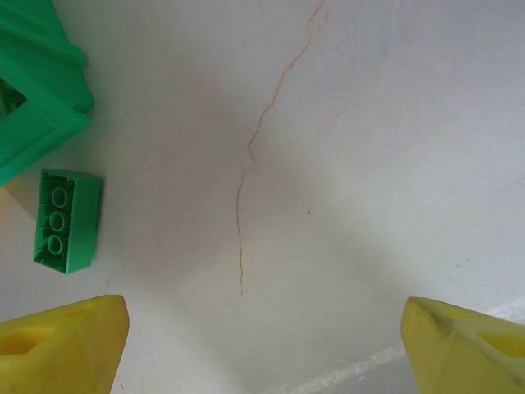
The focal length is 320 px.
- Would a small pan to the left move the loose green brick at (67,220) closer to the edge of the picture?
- No.
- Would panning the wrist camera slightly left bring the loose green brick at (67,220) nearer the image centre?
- Yes.
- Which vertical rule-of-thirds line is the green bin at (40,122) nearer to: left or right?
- Left.
